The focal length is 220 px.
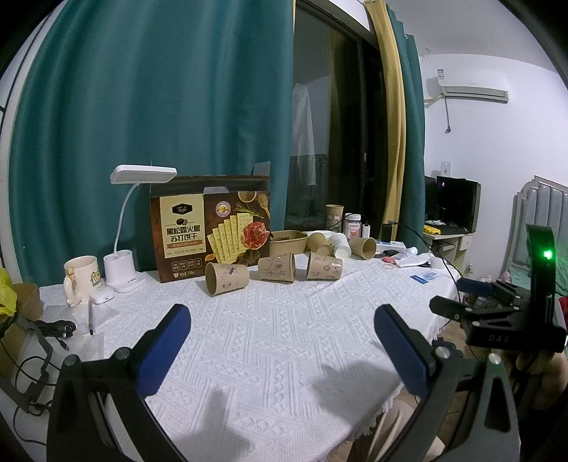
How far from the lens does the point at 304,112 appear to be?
1.509 m

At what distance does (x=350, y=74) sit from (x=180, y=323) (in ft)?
5.682

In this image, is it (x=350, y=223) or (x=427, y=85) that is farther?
(x=427, y=85)

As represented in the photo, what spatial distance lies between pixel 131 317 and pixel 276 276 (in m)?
0.344

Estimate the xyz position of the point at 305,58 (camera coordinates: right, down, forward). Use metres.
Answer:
(0.207, -1.584, 1.377)

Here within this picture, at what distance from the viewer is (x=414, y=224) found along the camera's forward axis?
44.39 inches

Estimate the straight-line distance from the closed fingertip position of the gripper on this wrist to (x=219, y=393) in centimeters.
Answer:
19.1

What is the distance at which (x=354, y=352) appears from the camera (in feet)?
0.976

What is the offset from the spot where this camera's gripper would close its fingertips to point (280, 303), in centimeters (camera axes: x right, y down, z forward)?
(-0.1, 9.2, 31.5)

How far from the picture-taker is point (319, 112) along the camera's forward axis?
143.0 centimetres

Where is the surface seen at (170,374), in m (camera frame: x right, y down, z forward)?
(-0.151, 0.180, 0.232)

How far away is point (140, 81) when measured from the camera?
38.4 cm

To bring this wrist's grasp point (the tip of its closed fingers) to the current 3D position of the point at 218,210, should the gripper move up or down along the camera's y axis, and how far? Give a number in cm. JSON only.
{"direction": "up", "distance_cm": 11.6}

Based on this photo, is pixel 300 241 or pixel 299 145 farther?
pixel 299 145

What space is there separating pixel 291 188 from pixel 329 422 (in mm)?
1568

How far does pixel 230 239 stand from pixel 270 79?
0.532 m

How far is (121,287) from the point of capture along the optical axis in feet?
1.349

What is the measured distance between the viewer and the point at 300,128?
1550mm

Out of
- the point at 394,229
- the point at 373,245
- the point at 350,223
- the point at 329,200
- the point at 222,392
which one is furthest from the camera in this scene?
the point at 329,200

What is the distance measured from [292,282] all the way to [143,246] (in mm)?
442

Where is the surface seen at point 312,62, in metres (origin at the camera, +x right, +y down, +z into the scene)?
(0.264, -1.507, 1.350)

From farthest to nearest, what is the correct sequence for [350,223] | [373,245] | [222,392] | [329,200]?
[329,200], [350,223], [373,245], [222,392]

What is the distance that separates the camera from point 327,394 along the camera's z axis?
0.731 ft

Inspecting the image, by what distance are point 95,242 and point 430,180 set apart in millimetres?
2142

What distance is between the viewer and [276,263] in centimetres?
52.0

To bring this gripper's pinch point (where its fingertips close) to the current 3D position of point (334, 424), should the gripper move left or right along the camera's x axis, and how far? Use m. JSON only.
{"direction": "right", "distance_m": 0.061}

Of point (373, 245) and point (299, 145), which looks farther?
point (299, 145)
